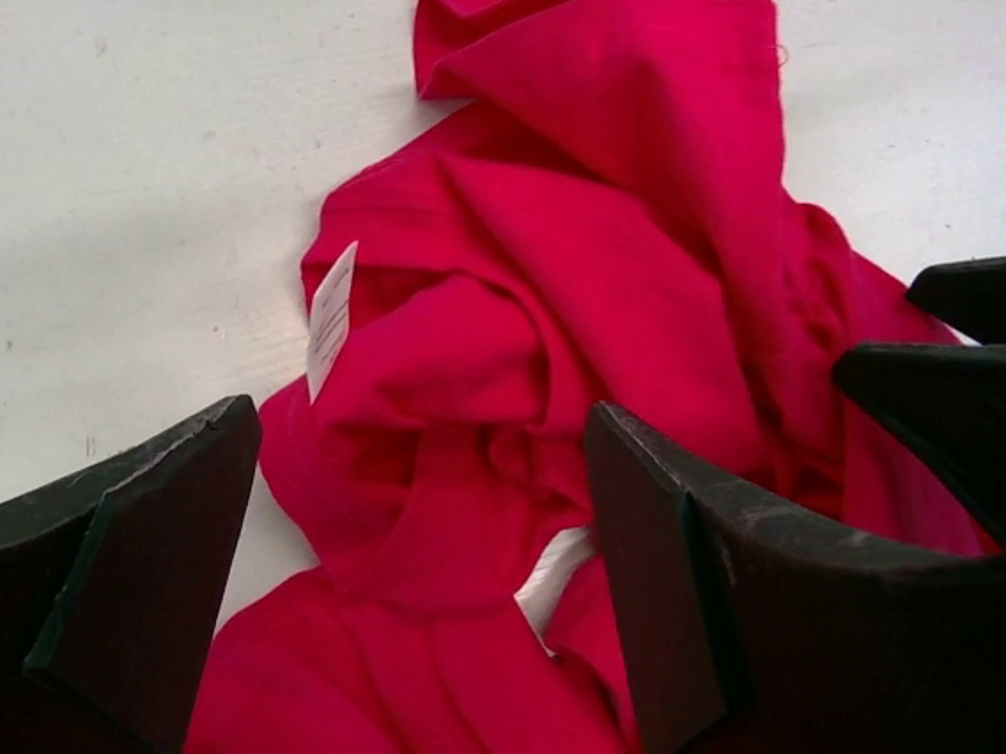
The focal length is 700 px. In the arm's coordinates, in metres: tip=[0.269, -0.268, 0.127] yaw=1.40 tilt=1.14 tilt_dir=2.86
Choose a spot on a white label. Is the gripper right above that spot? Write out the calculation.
White label: at (328, 330)
Going straight down, the gripper lands at: (382, 440)
Gap right in the picture ≈ -0.018 m
Gap up in the picture ≈ 0.027 m
Picture right, in the arm's axes = (cos(yaw), sin(yaw)) = (cos(1.40), sin(1.40)) = (0.170, 0.985)
Picture up, in the arm's axes = (-sin(yaw), cos(yaw)) = (-0.985, 0.170)
Move = gap right · picture right + gap up · picture up = -0.018 · (0.170, 0.985) + 0.027 · (-0.985, 0.170) = (-0.030, -0.013) m
Goal = tip + move = (0.269, -0.268) + (-0.030, -0.013) = (0.239, -0.281) m
Distance to move = √((-0.030)² + (-0.013)²) = 0.033 m
Lined up (within 0.02 m)? 0.033 ≥ 0.02, so no
